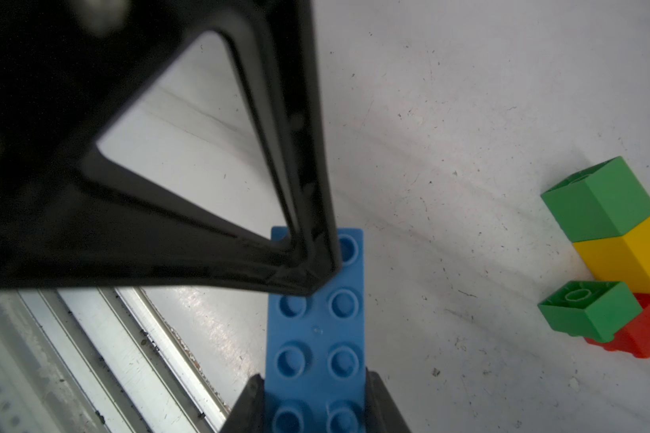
### quick check: the green brick at <589, 309> left or right of the tool tip
Tell me briefly.
Right, as far as I can tell.

### What is the Euclidean distance from the gripper fingertips to the blue brick at <316, 327>? Tell me briefly.
Looks like 2.5cm.

